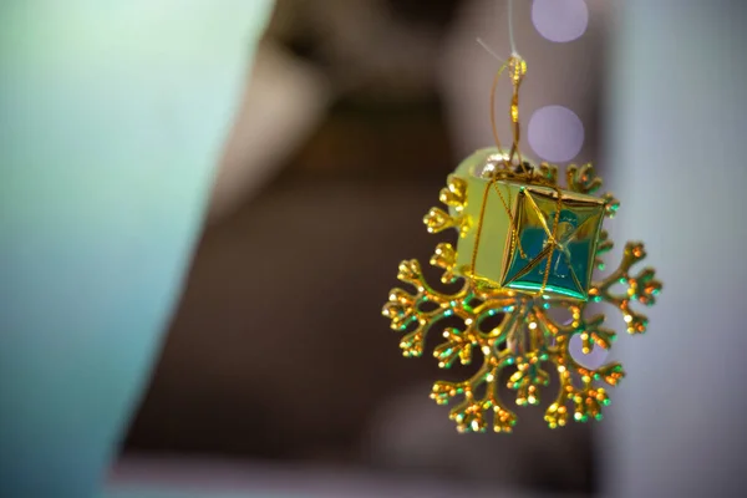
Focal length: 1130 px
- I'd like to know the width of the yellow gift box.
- around 3.0 centimetres
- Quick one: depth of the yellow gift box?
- around 28.5 centimetres
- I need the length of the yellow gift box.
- around 4.3 centimetres
